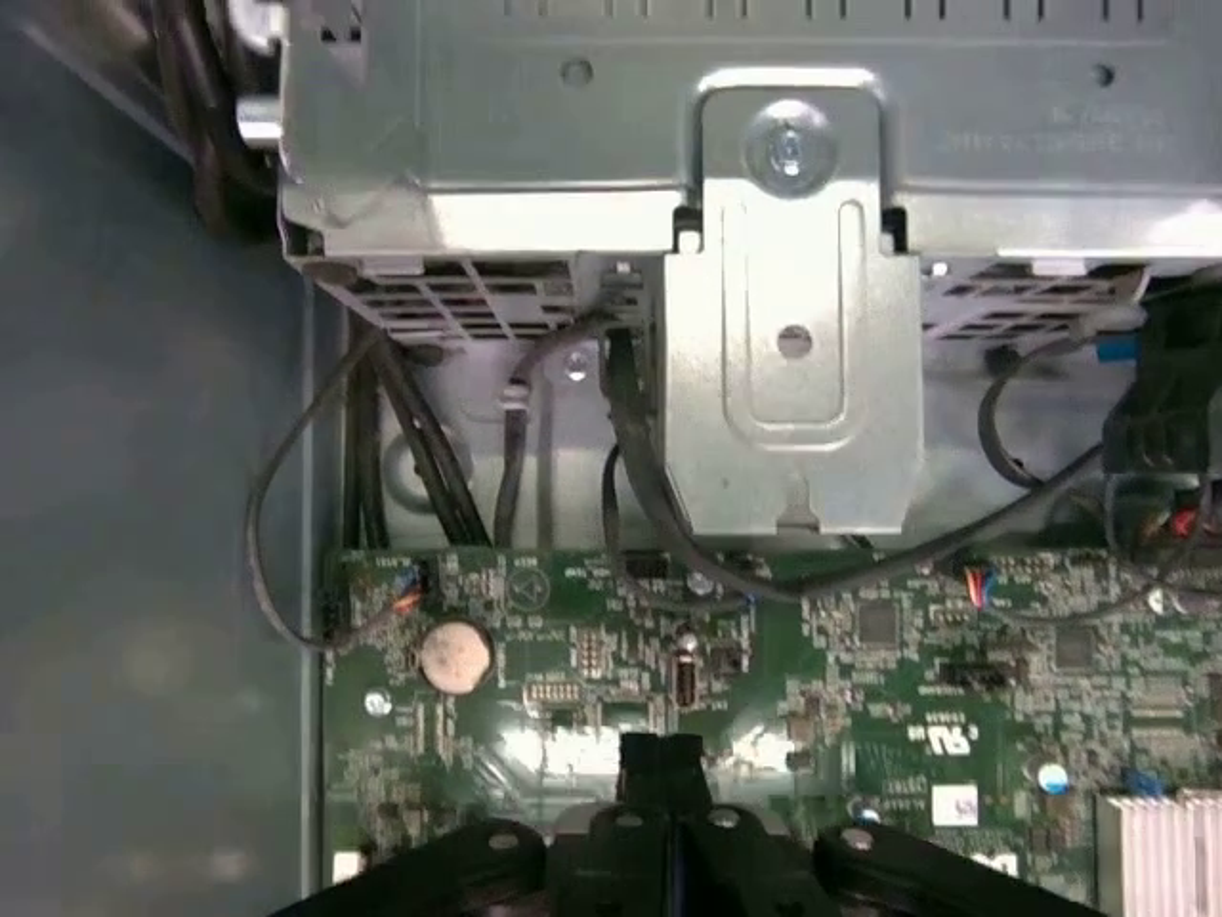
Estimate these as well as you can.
Suppose the photo fades out column by column, beginning on the left. Is the motherboard at <888, 702> gone before the middle of the picture?
Answer:
no
If you read the photo like a line of Hebrew text, does the motherboard at <888, 702> come after or before the middle?
Answer:
before
